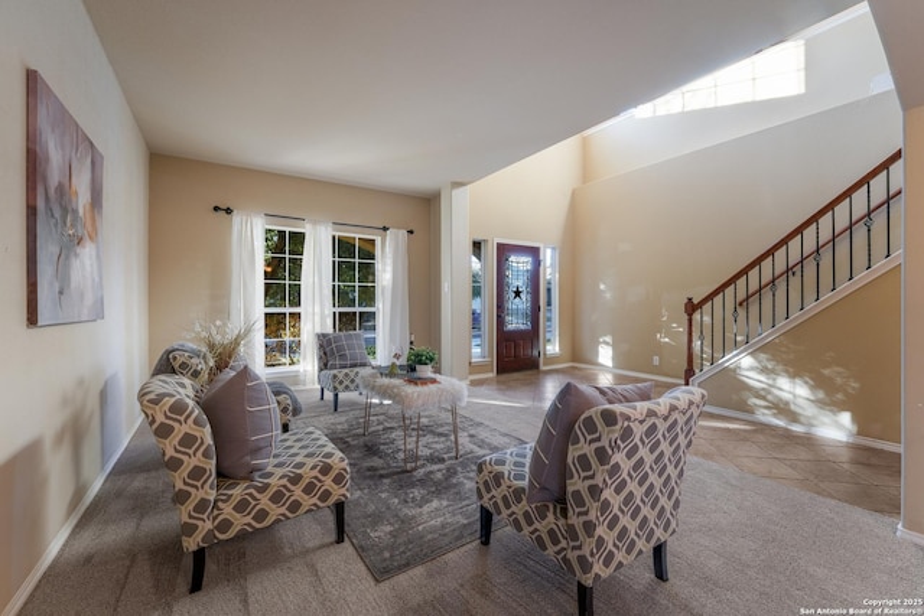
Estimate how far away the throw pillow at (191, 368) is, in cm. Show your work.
Edges: (169, 355), (208, 375)
Actual size ≈ 33.2 cm
Apparent size = √((208 − 169)² + (375 − 355)²) = 44 px
Focal length ≈ 390 px
Distance from the camera = focal length × actual size / apparent size = 390 × 33.2 / 44 = 294.3 cm
